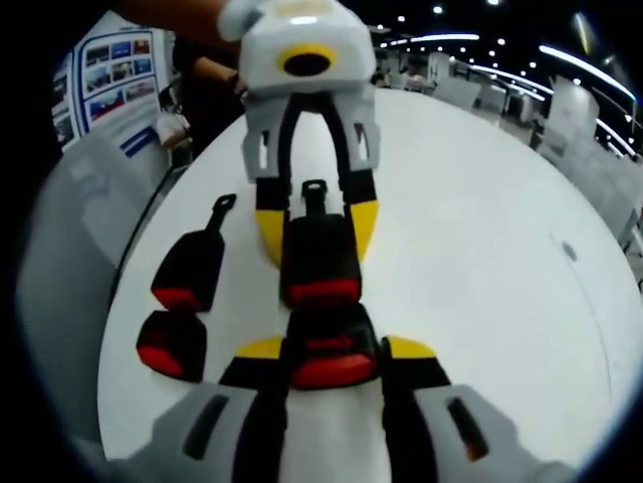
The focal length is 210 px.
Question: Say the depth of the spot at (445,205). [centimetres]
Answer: 21.6 cm

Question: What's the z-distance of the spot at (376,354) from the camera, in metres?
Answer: 0.095 m

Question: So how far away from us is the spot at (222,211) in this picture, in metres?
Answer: 0.211 m

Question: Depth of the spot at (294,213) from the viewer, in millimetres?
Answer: 210 mm

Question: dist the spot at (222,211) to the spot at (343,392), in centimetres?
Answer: 20.7 cm

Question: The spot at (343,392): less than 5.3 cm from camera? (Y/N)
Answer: N

